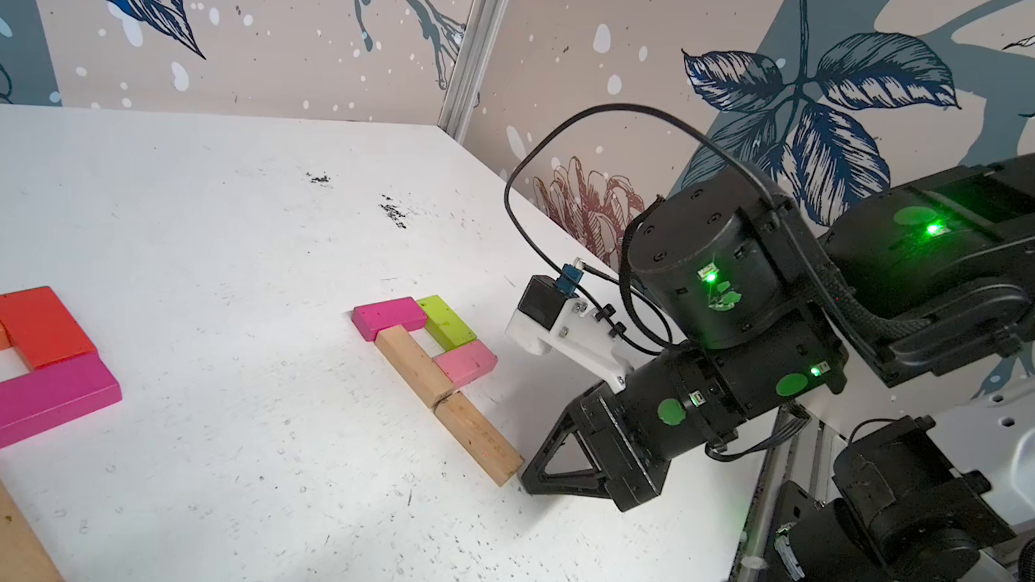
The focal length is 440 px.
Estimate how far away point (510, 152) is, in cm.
80.9
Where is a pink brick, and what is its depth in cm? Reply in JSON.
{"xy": [472, 358], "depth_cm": 39.8}
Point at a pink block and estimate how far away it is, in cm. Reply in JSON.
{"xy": [33, 402], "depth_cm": 23.4}
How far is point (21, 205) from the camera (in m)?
0.333
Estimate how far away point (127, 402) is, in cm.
26.7
